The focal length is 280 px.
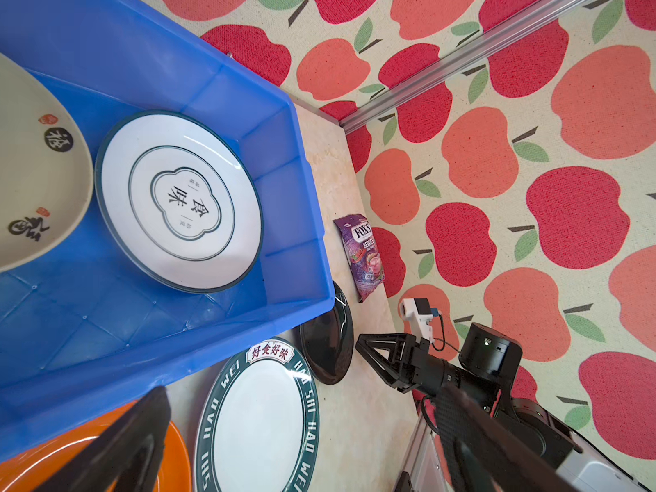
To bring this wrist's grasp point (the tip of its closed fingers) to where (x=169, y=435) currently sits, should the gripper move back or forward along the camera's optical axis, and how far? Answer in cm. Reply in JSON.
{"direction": "forward", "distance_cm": 11.9}

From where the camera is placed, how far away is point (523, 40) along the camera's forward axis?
0.588m

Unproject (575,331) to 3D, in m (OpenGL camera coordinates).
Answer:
(0.488, -0.159, -0.598)

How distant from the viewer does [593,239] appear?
1.874 feet

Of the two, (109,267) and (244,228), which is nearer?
(109,267)

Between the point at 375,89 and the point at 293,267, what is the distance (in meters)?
0.536

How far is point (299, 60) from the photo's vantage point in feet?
1.629

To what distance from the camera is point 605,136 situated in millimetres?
550

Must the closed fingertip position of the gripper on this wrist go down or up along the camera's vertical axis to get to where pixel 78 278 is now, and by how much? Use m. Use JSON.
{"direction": "up", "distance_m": 0.026}

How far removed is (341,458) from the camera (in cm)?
42.2

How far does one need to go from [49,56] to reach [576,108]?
2.569 ft

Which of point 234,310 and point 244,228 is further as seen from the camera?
point 244,228

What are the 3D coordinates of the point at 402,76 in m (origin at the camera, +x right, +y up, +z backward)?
(0.172, 0.375, -0.662)

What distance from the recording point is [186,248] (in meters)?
0.258

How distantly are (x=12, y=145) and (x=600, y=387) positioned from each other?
0.909 meters

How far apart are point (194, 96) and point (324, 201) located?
312 mm

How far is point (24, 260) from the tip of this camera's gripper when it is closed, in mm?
187

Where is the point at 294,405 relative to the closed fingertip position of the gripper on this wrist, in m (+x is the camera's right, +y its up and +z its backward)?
(-0.035, -0.143, -0.260)

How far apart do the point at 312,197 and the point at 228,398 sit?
0.726 ft

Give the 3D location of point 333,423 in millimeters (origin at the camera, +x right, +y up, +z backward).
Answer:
(5, -249, -422)

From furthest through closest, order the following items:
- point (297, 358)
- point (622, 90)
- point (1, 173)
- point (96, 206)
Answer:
point (622, 90), point (297, 358), point (96, 206), point (1, 173)

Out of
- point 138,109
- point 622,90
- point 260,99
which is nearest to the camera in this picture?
point 138,109

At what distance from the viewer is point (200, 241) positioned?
274 millimetres

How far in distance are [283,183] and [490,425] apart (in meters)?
0.298

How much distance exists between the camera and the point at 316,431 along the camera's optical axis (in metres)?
0.361

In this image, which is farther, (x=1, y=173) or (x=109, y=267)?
(x=109, y=267)

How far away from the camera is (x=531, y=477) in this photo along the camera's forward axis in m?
0.063
